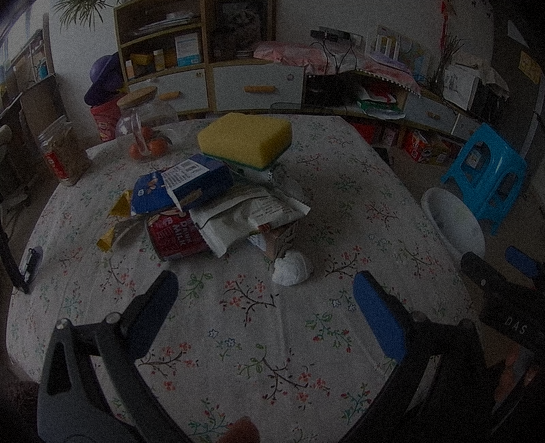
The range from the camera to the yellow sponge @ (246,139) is 7.0 in.
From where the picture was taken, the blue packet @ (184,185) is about 6.7 in away.
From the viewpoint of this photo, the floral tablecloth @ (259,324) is 7.0 in away.
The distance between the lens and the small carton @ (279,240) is 7.6 in.
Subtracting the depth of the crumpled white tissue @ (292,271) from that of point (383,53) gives 21.5 in.
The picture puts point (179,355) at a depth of 5.9 in.
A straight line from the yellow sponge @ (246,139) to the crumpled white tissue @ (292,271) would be 5.1 in long.
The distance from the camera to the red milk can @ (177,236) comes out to 7.6 in.
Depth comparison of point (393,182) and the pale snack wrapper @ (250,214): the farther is point (393,182).
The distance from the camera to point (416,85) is 27.0 in.
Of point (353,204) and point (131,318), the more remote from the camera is point (353,204).
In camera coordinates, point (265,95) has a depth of 30.0 in.
